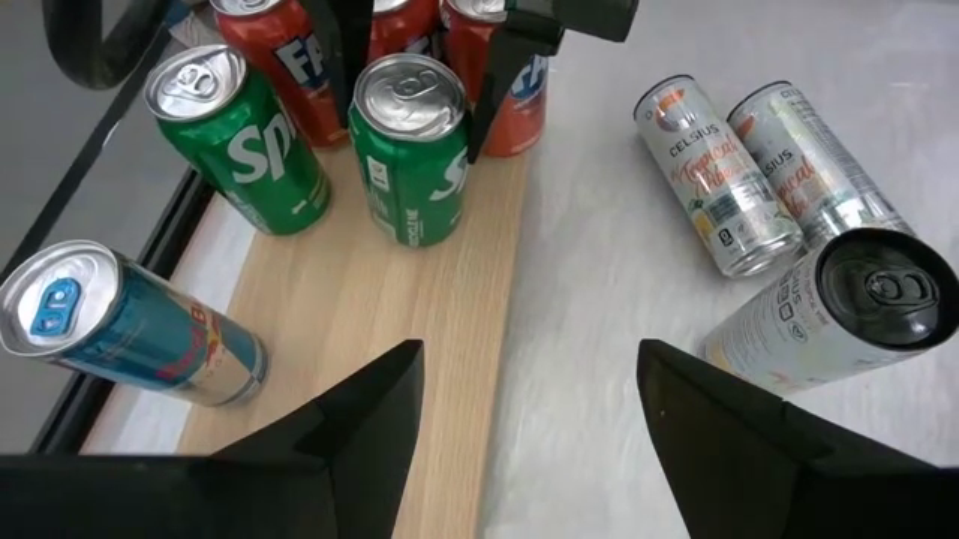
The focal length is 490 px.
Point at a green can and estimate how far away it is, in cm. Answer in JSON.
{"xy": [215, 105], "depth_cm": 25.1}
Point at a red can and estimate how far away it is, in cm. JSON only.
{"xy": [264, 24], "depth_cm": 28.2}
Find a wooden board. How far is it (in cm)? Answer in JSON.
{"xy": [340, 292], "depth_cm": 33.4}
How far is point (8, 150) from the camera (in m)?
1.536
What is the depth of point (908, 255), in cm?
19.9
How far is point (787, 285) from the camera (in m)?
0.224
